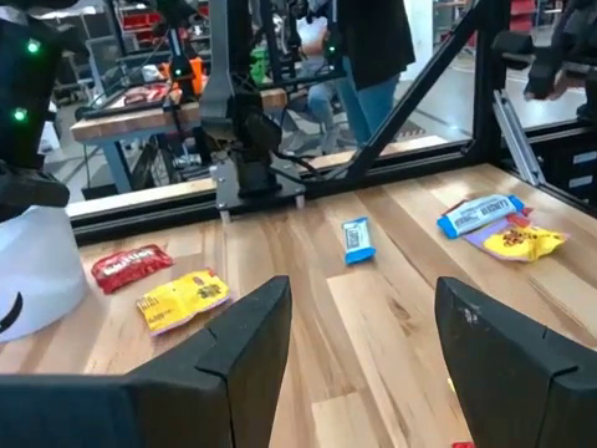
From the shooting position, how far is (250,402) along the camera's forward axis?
0.07m

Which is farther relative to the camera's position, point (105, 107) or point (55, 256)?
point (105, 107)

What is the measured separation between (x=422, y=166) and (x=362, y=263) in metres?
0.25

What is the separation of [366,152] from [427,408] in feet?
1.29

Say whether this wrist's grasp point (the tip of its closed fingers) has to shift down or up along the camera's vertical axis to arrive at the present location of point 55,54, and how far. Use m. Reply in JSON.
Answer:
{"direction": "up", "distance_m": 0.167}

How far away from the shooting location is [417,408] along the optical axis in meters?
0.26

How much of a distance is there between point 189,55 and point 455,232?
150.1 cm

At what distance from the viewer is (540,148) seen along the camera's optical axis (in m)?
0.61

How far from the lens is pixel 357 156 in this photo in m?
0.58

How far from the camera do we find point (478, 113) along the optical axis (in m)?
0.59

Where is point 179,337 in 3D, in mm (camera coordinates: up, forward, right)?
(-102, 370, -106)

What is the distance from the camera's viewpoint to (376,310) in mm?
357

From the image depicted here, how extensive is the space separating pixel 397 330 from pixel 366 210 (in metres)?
0.23

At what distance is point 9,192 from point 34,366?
5.98 inches

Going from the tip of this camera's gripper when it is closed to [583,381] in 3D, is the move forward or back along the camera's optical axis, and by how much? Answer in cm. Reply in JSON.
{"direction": "back", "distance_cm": 5.5}

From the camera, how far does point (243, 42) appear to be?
0.52 meters

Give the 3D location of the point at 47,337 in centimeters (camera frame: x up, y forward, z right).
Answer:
(-10.9, 40.0, -23.8)

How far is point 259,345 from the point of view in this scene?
0.07 m

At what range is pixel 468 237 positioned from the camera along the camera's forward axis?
436 mm

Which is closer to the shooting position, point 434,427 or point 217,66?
point 434,427

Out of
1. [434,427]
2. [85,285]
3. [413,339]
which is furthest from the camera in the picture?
[85,285]

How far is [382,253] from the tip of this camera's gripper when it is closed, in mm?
339

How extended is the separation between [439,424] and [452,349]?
19.7 cm

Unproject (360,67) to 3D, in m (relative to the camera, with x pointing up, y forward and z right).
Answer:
(0.612, 1.568, 0.244)

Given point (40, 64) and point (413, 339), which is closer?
point (413, 339)

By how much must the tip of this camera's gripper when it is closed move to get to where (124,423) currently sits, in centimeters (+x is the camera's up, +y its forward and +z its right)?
(0.3, -7.2, -3.4)

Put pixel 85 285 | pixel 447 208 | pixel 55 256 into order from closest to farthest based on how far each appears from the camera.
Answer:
pixel 55 256 → pixel 85 285 → pixel 447 208
